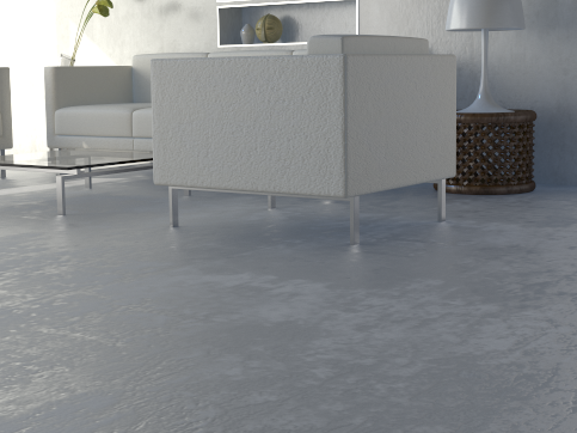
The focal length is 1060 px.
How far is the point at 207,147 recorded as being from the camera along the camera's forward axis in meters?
3.54

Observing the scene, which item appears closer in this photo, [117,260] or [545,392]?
[545,392]

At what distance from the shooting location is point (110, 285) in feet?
9.00

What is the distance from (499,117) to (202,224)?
148 centimetres

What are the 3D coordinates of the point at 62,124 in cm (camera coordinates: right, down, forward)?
(-121, -49, 562)

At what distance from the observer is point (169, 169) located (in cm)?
365

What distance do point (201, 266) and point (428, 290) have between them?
696 millimetres

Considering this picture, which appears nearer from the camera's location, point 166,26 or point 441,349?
point 441,349

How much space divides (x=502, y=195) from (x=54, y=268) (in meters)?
2.25

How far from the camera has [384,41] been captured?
11.5ft

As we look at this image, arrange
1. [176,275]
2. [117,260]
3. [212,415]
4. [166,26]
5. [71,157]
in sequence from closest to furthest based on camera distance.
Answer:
[212,415] → [176,275] → [117,260] → [71,157] → [166,26]

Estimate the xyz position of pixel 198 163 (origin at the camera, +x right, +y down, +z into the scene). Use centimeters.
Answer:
(-30, -18, 357)

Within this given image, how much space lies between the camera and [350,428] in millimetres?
1629

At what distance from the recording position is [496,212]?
13.3 feet

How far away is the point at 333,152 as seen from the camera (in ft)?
10.7

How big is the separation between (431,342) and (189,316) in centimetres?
57

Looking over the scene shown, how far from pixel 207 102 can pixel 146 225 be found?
564 millimetres

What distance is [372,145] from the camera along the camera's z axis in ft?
11.0

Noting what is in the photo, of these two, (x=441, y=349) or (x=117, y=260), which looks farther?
(x=117, y=260)

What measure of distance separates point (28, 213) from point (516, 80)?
7.72 ft

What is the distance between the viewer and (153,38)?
6.29m

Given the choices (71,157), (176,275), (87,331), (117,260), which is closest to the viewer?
(87,331)

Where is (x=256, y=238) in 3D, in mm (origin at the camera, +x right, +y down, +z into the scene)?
(-107, 72, 3484)
